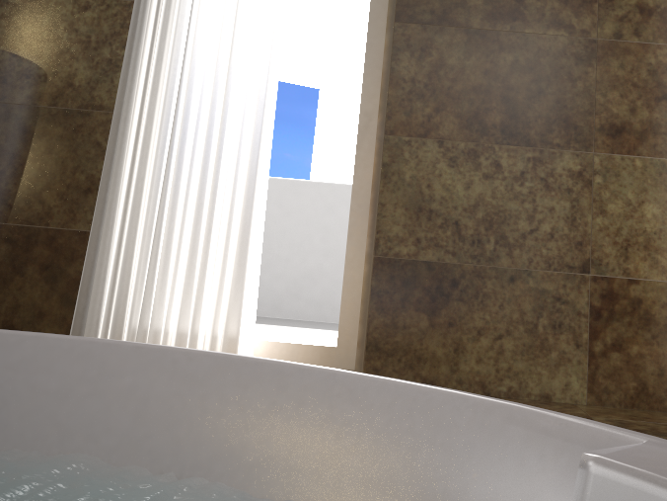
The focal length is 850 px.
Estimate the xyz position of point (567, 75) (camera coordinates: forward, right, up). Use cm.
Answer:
(254, 72, 52)

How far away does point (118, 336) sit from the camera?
256cm

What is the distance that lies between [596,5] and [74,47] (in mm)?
1639

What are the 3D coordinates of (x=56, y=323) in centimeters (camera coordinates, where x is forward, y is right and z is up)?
(264, -79, -19)

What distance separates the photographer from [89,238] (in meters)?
2.59

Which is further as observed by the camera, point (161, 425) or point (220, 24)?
point (220, 24)

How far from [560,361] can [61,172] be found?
1.57 m

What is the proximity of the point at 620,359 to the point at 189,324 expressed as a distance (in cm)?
123

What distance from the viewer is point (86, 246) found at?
2636 millimetres

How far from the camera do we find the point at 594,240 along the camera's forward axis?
99.6 inches

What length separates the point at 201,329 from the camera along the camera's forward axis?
260 cm

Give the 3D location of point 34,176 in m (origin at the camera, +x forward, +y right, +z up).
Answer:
(2.65, -0.90, 0.23)

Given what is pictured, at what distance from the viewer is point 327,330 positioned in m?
4.63

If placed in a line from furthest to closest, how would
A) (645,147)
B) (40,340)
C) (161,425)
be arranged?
(645,147), (40,340), (161,425)

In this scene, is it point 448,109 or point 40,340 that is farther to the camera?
point 448,109

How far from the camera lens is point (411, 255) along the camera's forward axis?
2.57m

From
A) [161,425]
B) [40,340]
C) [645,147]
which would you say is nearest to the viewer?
[161,425]

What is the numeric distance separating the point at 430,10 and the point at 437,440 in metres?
1.84

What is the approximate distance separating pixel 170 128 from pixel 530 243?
44.5 inches

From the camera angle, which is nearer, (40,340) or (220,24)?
(40,340)

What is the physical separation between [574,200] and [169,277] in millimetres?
1207

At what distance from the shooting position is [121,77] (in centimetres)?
259

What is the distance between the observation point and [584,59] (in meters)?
2.53
